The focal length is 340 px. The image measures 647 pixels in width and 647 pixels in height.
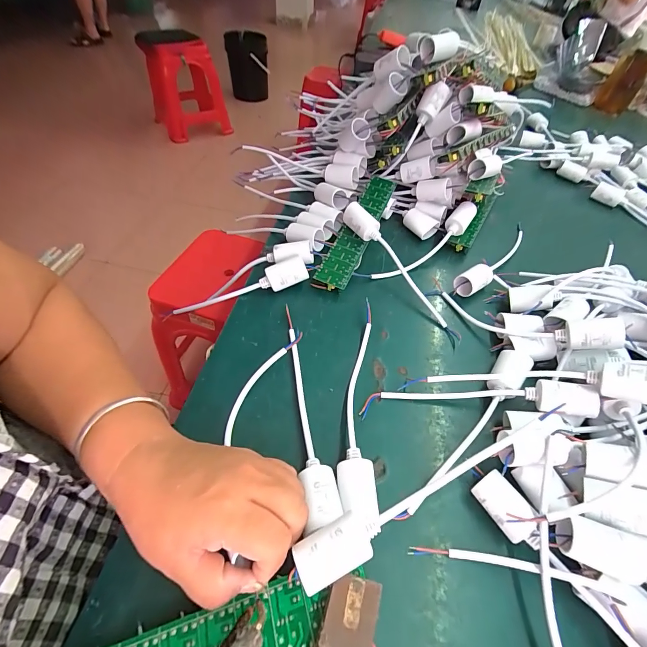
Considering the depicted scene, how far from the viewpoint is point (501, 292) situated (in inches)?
15.86

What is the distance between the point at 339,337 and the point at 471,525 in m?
0.20

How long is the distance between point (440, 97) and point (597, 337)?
352mm

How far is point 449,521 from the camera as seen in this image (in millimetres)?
263

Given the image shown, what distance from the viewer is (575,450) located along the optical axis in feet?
0.89

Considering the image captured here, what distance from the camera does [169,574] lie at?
209mm

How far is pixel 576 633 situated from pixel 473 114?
1.742ft

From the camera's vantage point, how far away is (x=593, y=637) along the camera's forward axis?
0.22 metres

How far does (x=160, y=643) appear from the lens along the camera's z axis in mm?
206

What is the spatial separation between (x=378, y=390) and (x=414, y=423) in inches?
1.72

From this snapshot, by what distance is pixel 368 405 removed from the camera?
1.032 feet

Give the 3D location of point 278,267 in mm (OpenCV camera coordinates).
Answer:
(-48, -63, 389)

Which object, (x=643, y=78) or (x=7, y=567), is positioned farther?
(x=643, y=78)

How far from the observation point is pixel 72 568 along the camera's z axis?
0.26m

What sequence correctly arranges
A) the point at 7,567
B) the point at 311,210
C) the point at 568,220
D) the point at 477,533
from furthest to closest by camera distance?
the point at 568,220 → the point at 311,210 → the point at 477,533 → the point at 7,567

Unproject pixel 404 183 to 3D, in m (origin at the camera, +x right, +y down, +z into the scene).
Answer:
(0.119, -0.204, 0.487)

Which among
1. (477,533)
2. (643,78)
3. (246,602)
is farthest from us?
(643,78)

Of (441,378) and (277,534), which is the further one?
(441,378)

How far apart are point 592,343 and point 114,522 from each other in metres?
0.44

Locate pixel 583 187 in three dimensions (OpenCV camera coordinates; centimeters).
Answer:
(47.1, -24.8, 58.6)

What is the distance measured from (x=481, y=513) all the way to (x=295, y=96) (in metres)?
0.73

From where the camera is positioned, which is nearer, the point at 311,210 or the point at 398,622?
the point at 398,622

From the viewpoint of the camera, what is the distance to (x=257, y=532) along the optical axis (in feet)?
0.65
